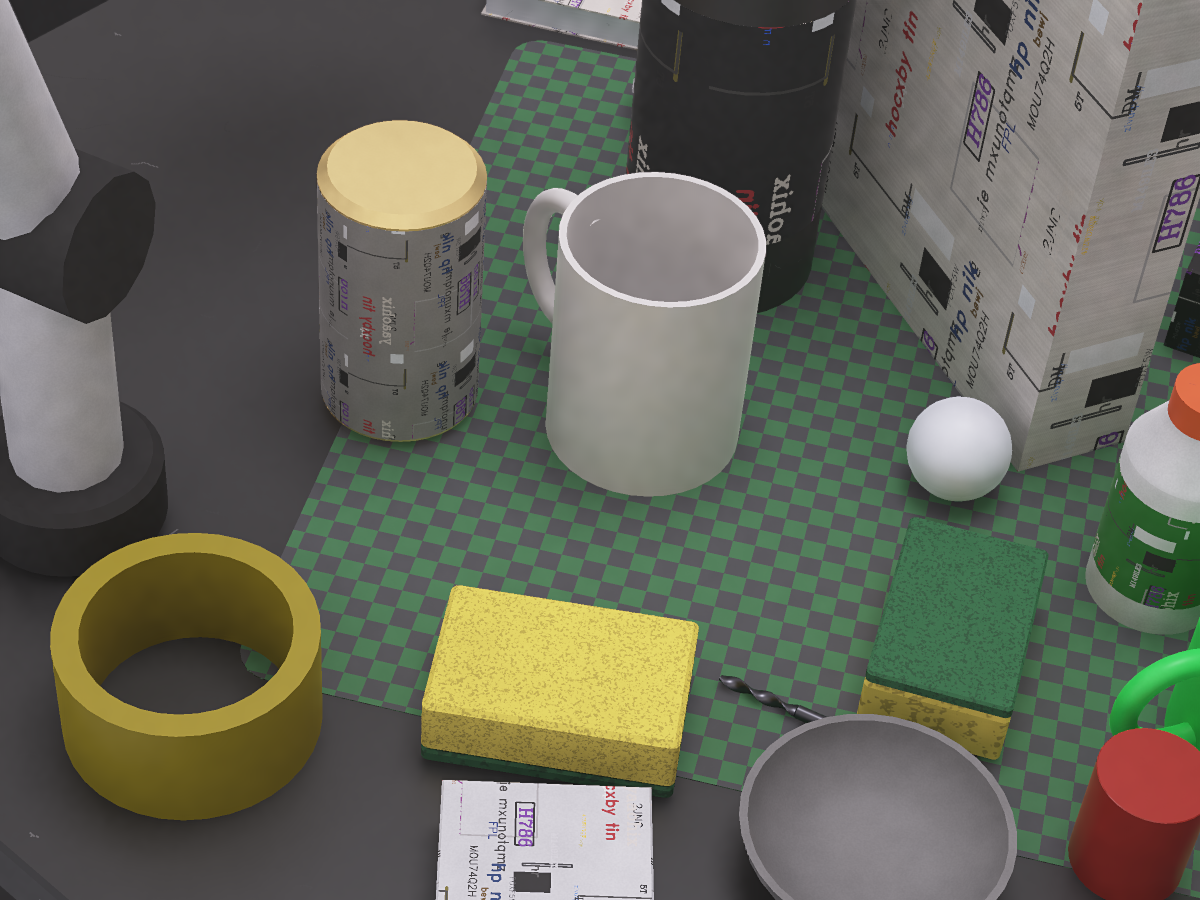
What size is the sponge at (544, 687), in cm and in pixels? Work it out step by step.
Physical size ≈ 9.4 cm
Endpoints: (430, 670), (685, 710)
Size in pixels = √((685 − 430)² + (710 − 670)²) = 258 px
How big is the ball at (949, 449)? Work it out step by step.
Physical size ≈ 4.2 cm
Endpoints: (906, 449), (1011, 449)
Size in pixels = 1011 − 906 = 105 px
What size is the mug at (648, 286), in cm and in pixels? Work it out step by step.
Physical size ≈ 13.1 cm
Endpoints: (634, 173), (676, 493)
Size in pixels = √((676 − 634)² + (493 − 173)²) = 323 px
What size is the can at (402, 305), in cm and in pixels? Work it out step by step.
Physical size ≈ 13.3 cm
Endpoints: (402, 120), (402, 441)
Size in pixels = 441 − 120 = 321 px
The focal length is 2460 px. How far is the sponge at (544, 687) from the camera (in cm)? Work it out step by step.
Depth = focal length × physical size / size in pixels = 2460 × 9.4 / 258 = 89.6 cm
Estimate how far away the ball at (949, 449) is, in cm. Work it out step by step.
Depth = focal length × physical size / size in pixels = 2460 × 4.2 / 105 = 98.4 cm
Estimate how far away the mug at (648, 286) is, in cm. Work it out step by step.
Depth = focal length × physical size / size in pixels = 2460 × 13.1 / 323 = 99.8 cm
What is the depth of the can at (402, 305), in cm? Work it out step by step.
Depth = focal length × physical size / size in pixels = 2460 × 13.3 / 321 = 101.9 cm
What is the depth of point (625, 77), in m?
1.208
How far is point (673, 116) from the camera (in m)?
1.023
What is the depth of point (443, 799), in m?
0.860
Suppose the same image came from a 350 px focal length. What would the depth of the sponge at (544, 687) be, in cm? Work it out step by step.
Depth = focal length × physical size / size in pixels = 350 × 9.4 / 258 = 12.8 cm
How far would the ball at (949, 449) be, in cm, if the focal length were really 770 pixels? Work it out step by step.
Depth = focal length × physical size / size in pixels = 770 × 4.2 / 105 = 30.8 cm
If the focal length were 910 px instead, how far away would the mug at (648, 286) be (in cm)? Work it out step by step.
Depth = focal length × physical size / size in pixels = 910 × 13.1 / 323 = 36.9 cm
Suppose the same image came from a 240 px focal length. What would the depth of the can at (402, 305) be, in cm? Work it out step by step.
Depth = focal length × physical size / size in pixels = 240 × 13.3 / 321 = 9.9 cm
